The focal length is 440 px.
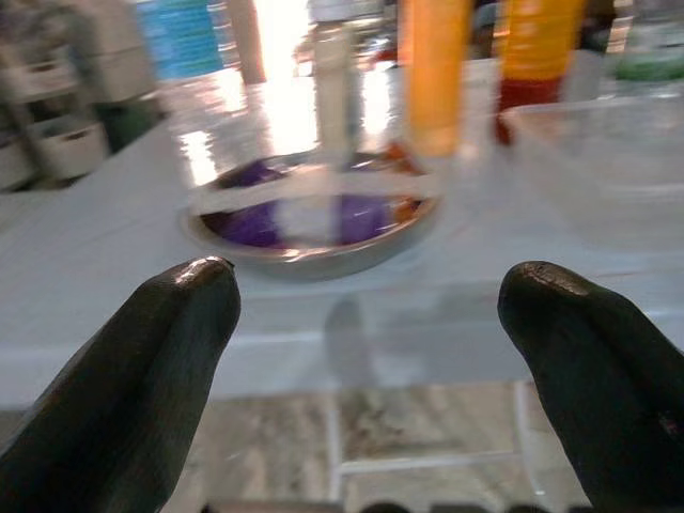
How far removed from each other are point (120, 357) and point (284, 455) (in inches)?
37.61

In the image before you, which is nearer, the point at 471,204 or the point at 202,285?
the point at 202,285

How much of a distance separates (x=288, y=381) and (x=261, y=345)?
0.02m

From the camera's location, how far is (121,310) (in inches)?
2.80

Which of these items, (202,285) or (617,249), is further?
(617,249)

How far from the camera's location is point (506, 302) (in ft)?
0.32

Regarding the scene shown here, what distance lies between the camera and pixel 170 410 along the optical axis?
0.07 metres

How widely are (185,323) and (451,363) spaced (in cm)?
16.5

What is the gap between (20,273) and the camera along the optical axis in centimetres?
28.6

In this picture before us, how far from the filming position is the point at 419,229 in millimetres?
284

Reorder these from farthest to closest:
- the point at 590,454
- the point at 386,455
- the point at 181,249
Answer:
the point at 386,455 → the point at 181,249 → the point at 590,454

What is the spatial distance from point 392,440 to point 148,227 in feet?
2.51

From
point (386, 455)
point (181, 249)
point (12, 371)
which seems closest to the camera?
point (12, 371)

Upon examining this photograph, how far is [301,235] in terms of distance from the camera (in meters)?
0.25

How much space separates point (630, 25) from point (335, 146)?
275 millimetres

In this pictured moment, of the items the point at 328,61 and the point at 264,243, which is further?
the point at 328,61

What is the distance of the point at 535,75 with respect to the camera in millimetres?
376

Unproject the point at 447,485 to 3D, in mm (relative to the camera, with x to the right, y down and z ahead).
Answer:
(202, 445, 828)

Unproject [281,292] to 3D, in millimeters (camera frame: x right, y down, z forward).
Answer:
(-34, 20, 234)

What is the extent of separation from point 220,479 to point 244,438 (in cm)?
9.6

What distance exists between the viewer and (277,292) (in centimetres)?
23.4

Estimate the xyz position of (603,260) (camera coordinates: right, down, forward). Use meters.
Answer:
(0.145, 0.002, 0.237)

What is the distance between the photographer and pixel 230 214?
270mm
